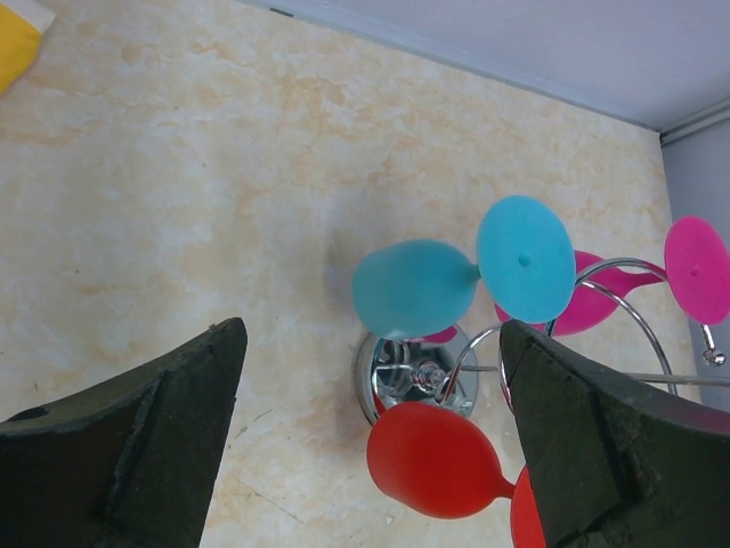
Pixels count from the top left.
Say whether the arm needs to shift left or right to align with the yellow cloth at (21, 33).
Left.
How much approach distance remains between the fingertips and the yellow cloth at (21, 33)?
272mm.
